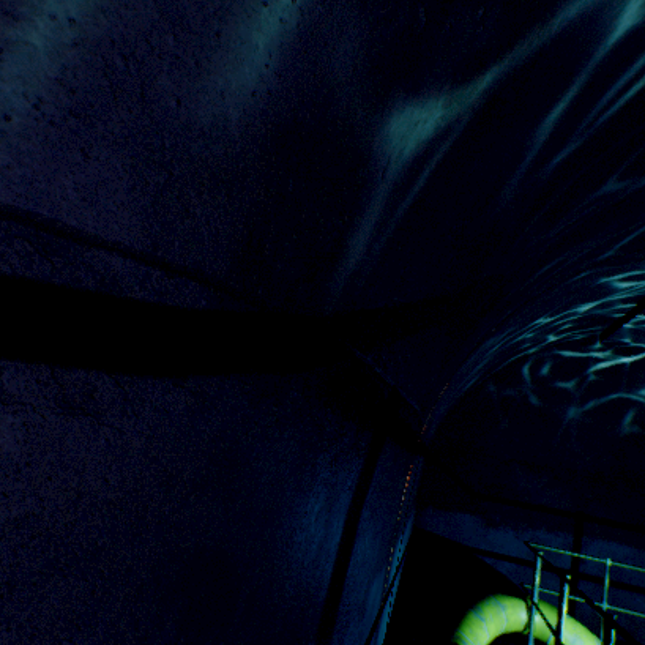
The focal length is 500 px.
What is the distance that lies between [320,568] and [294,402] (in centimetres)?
70

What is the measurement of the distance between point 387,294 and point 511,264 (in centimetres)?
137

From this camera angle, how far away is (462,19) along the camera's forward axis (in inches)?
44.0

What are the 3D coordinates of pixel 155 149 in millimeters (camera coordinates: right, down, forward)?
(-279, -284, 828)

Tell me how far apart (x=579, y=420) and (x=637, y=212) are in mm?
5263

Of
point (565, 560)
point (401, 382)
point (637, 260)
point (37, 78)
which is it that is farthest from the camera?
point (565, 560)

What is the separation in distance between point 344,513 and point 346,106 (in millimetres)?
1298

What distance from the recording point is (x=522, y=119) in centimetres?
153

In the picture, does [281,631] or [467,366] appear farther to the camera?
[467,366]

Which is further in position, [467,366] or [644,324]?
[644,324]

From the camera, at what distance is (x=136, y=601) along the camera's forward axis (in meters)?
0.88

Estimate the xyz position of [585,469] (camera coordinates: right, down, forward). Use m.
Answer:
(3.81, 2.18, 7.70)

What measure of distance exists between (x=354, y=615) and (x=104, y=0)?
2.37m

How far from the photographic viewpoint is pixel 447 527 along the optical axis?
7.97m

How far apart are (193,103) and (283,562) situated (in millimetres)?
1086

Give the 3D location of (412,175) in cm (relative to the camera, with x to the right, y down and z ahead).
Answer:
(21, -35, 126)

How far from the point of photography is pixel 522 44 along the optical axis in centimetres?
129

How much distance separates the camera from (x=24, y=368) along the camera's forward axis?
2.48ft

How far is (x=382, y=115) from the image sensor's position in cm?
110

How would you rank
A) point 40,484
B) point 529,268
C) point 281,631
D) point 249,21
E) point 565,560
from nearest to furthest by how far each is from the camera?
point 40,484
point 249,21
point 281,631
point 529,268
point 565,560

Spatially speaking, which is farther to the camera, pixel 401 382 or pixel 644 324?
pixel 644 324

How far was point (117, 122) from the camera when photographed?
789 mm

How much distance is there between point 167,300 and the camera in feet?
2.88
